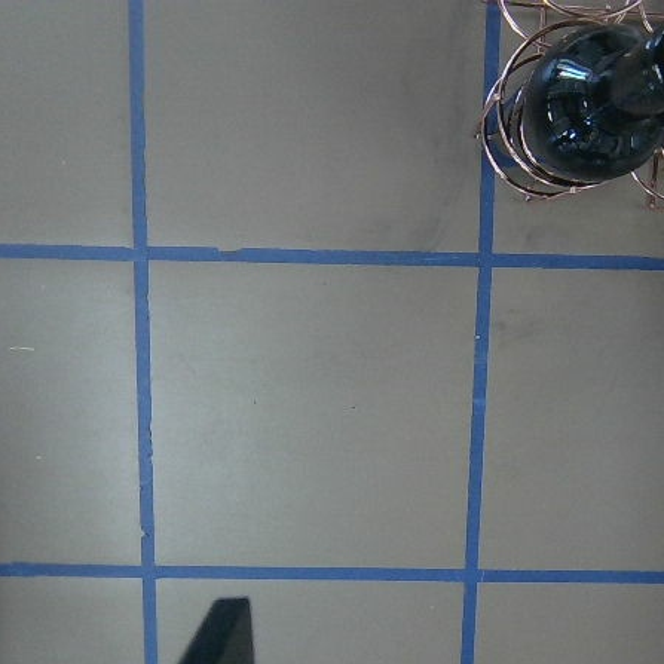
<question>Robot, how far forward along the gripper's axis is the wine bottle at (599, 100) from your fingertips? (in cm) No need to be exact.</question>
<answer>Still 14cm.</answer>
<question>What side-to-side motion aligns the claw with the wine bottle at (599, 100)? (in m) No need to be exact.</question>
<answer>For the wine bottle at (599, 100): 0.07m right.</answer>
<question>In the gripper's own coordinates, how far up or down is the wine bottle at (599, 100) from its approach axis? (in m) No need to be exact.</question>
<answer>Go 0.15m up.</answer>
